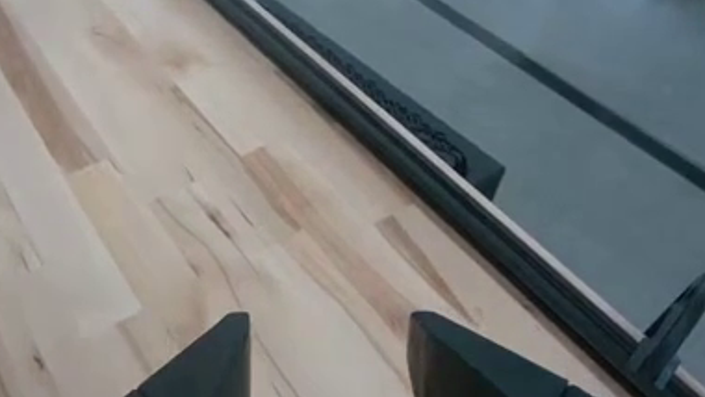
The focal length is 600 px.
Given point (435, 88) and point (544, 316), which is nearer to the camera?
point (544, 316)

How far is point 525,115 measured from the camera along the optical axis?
2058mm

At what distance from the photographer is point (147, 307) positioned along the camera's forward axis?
0.390 metres

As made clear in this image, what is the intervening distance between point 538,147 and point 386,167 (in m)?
1.551

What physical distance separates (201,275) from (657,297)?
148.7cm

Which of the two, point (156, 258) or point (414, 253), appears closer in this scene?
point (156, 258)

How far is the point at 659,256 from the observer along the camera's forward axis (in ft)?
5.579

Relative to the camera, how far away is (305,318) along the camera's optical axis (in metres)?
0.401

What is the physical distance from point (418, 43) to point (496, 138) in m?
0.537

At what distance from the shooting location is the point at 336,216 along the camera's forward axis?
18.37 inches

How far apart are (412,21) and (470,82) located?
39.5 centimetres

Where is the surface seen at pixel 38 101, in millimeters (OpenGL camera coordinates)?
(-285, 89, -516)

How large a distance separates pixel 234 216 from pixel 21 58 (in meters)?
0.294

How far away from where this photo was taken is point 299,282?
0.420 metres

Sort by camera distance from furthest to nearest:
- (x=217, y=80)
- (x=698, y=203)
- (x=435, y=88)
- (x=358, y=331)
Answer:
1. (x=435, y=88)
2. (x=698, y=203)
3. (x=217, y=80)
4. (x=358, y=331)

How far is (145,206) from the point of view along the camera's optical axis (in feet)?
1.471

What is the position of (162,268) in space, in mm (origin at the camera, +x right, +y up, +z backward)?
(-135, -49, -413)

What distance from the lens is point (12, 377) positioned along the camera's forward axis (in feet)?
1.123

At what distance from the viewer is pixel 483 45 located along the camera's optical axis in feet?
7.587

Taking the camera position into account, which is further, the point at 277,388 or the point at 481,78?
the point at 481,78

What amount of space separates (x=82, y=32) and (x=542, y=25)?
7.088ft

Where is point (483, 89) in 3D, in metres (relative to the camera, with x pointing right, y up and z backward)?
(0.432, 0.364, -2.131)

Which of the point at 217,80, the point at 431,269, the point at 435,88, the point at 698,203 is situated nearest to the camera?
the point at 431,269
